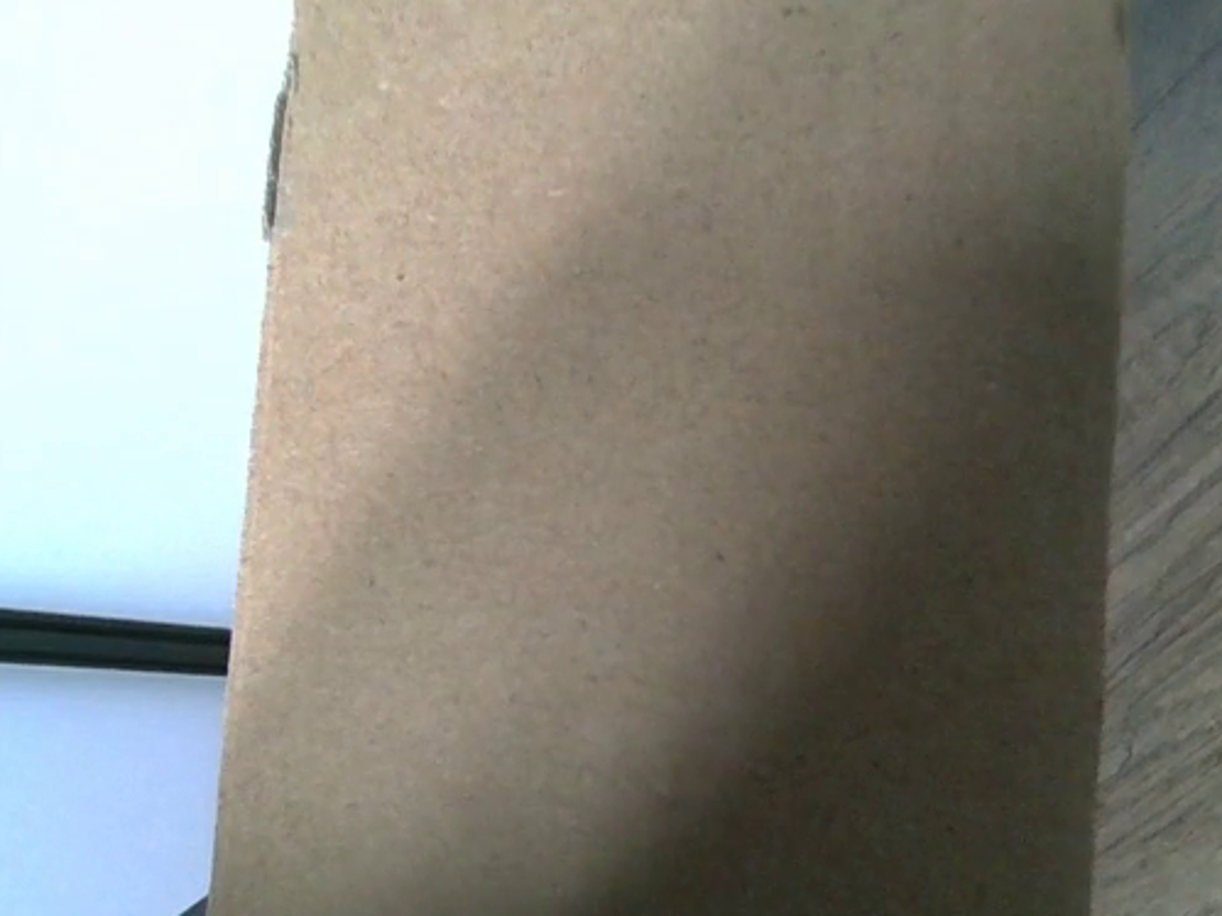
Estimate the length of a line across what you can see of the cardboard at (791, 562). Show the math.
Actual span: about 6.0 cm
Edges: (247, 538), (1101, 577)
Apparent span = sqrt((1101 - 247)^2 + (577 - 538)^2) = 855 px
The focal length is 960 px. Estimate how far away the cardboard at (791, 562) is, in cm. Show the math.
Depth = focal length * actual span / apparent span = 960 * 6.0 / 855 = 6.7 cm
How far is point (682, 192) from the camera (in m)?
0.065
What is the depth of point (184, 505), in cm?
68.2
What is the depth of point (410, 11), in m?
0.066
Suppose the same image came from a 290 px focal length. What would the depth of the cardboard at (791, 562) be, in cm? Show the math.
Depth = focal length * actual span / apparent span = 290 * 6.0 / 855 = 2.0 cm
